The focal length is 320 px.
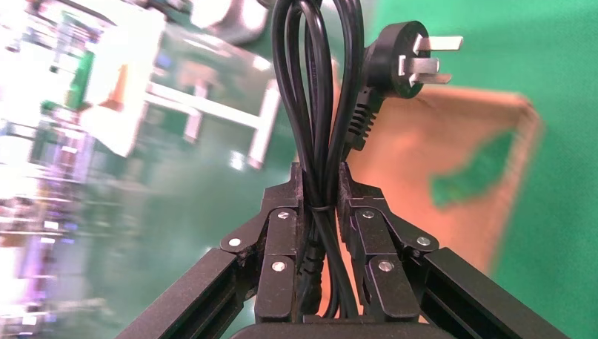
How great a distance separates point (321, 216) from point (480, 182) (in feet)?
0.687

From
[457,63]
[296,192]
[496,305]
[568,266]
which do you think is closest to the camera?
[496,305]

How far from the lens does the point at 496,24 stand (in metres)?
0.307

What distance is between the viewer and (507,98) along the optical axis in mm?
268

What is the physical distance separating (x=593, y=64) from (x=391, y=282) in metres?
0.284

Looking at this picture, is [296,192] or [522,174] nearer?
[296,192]

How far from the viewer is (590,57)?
0.252 metres

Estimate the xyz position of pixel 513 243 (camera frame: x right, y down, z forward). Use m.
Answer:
(0.182, 0.063, 0.270)

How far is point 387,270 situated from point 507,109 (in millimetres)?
253

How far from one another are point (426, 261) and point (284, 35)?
10.2 centimetres

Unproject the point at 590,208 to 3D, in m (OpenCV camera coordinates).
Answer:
(0.218, 0.029, 0.237)

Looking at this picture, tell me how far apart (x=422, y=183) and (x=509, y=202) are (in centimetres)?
8.1

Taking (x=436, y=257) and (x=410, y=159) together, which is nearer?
(x=436, y=257)

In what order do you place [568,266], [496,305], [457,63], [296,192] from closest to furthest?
[496,305]
[296,192]
[568,266]
[457,63]

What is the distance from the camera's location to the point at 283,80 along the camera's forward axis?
0.455 feet

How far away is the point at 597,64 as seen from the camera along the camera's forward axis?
0.248 metres

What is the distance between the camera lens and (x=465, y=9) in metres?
0.331

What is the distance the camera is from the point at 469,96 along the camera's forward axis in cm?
29.3

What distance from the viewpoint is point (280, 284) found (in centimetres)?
8.7

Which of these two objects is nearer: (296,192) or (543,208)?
(296,192)

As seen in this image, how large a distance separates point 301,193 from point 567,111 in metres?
0.255

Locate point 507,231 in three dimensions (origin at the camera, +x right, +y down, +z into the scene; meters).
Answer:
(0.181, 0.054, 0.275)

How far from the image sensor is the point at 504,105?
27.5cm
